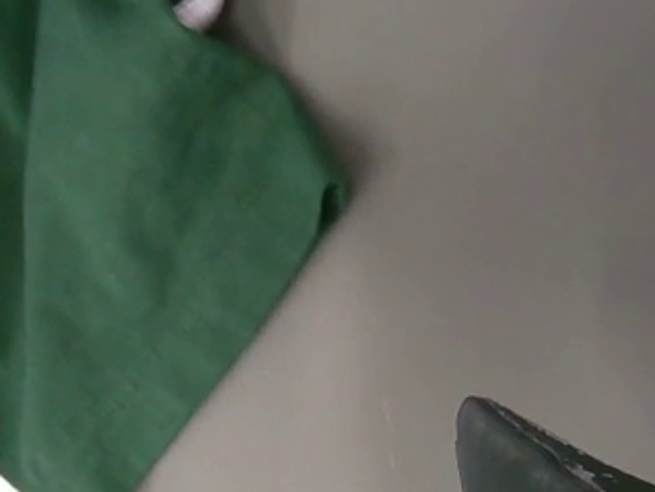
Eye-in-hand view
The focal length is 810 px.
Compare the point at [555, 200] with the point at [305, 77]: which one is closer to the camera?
point at [555, 200]

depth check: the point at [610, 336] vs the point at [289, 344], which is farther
point at [289, 344]

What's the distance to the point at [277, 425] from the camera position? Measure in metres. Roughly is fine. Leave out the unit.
0.24

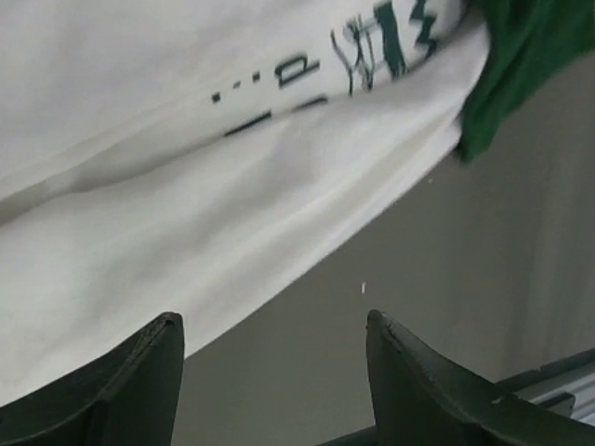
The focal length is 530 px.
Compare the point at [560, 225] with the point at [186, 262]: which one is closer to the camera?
point at [186, 262]

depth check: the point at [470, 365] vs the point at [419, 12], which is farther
point at [470, 365]

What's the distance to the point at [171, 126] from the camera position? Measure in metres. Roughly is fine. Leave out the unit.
0.24

